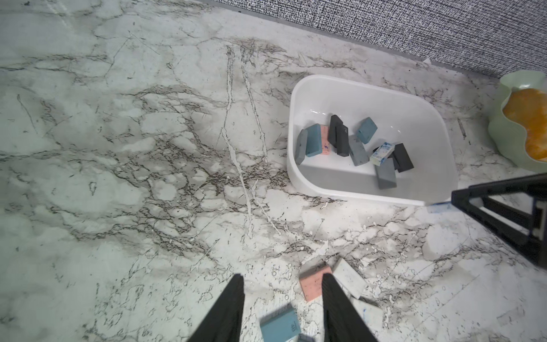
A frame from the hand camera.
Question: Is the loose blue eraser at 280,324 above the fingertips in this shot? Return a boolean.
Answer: False.

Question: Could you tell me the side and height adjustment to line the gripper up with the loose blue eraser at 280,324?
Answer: 0.0 centimeters to the right and 15.7 centimeters down.

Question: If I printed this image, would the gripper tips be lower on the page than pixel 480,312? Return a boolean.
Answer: False.

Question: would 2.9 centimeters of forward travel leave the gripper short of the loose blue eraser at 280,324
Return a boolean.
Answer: True

